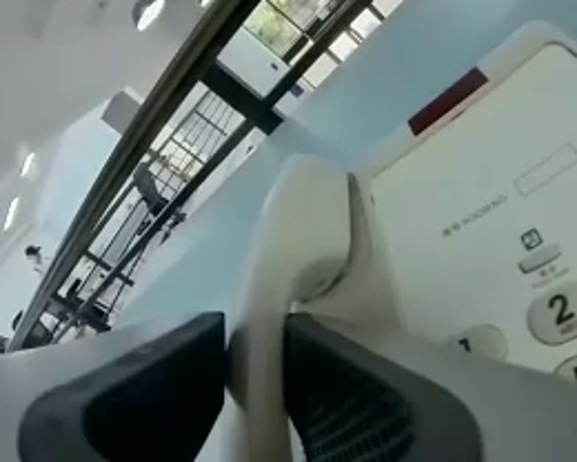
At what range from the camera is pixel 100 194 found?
3.107ft

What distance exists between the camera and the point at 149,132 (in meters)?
0.810

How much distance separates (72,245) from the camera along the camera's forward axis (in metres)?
1.134

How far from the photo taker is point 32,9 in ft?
9.882

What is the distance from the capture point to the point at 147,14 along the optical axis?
333.7cm

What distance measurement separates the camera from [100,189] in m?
0.935
